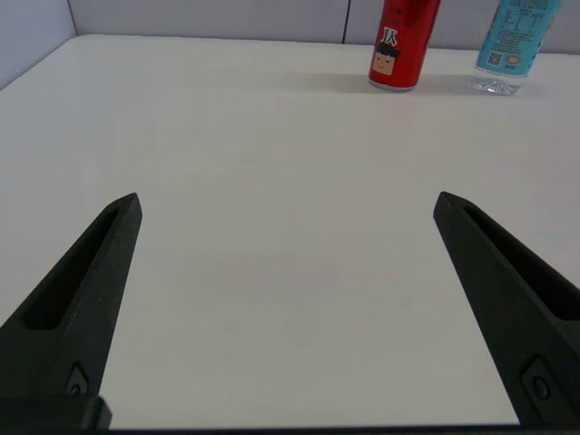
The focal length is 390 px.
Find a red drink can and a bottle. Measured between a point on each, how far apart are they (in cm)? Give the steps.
Red drink can: at (406, 23), depth ~ 40.5 cm
Bottle: at (522, 20), depth ~ 40.7 cm
Difference across the image ~ 12.3 cm
Depth difference = 40.7 - 40.5 = 0.2 cm
Straight-line distance = sqrt(difference across the image**2 + depth difference**2) = sqrt(12.3**2 + 0.2**2) = 12.3 cm
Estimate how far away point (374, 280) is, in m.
0.236
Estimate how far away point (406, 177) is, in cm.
32.1
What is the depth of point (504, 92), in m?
0.457
